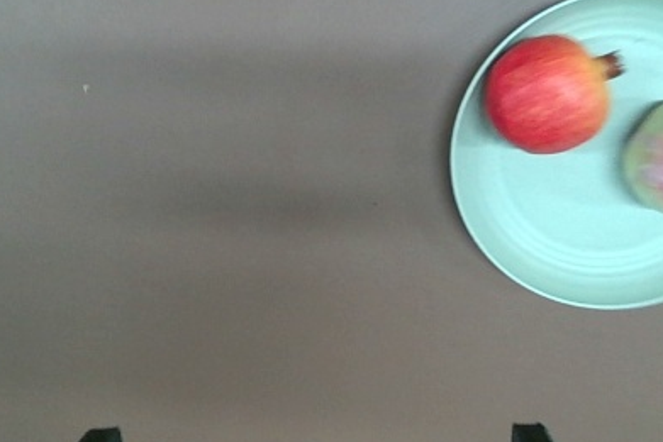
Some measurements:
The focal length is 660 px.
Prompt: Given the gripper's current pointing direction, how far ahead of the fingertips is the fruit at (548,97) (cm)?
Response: That'd be 26.3 centimetres.

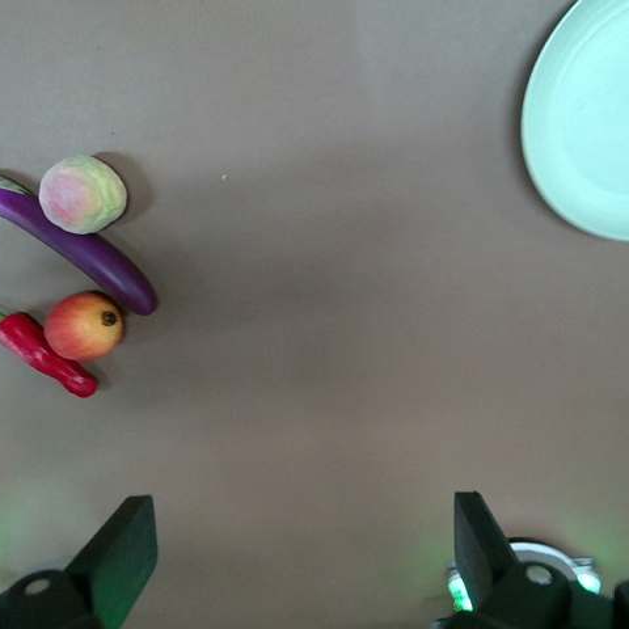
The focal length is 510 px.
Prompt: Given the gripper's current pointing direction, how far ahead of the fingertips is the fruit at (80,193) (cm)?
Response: That'd be 34.4 centimetres.

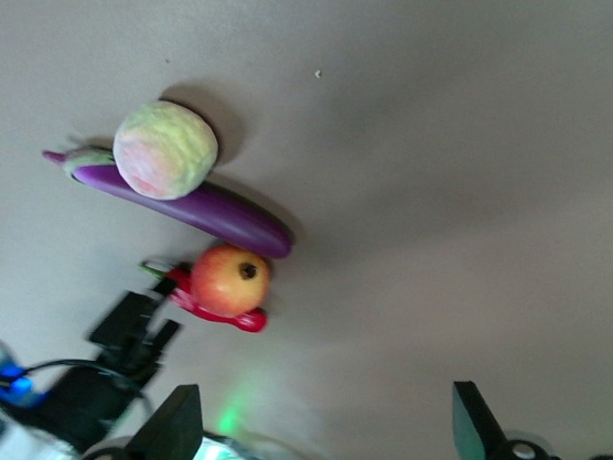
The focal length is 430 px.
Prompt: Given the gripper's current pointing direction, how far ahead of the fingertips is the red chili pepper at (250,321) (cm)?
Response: That'd be 35.3 centimetres.

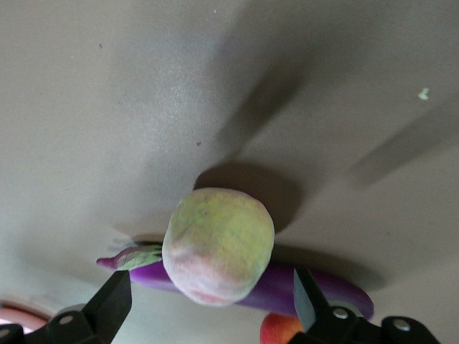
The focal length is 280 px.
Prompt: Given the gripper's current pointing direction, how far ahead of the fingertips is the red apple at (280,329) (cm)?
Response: That'd be 7.6 centimetres.

